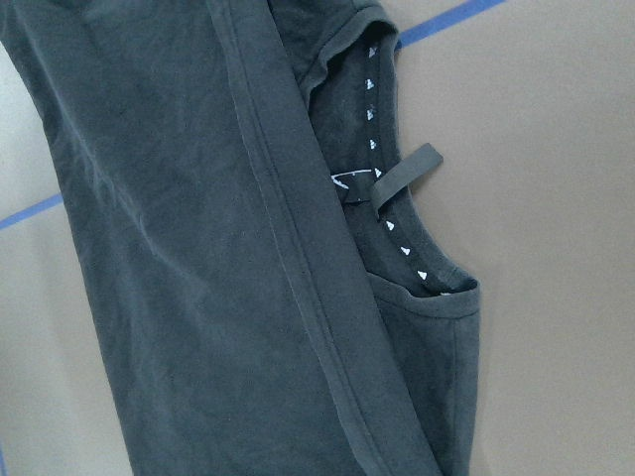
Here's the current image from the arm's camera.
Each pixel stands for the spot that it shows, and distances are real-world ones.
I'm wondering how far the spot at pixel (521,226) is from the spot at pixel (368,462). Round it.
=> Around 0.19 m
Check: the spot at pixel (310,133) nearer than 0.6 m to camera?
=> Yes
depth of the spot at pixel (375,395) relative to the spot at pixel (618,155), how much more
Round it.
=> Around 0.05 m
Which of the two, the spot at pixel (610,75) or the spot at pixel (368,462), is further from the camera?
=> The spot at pixel (368,462)
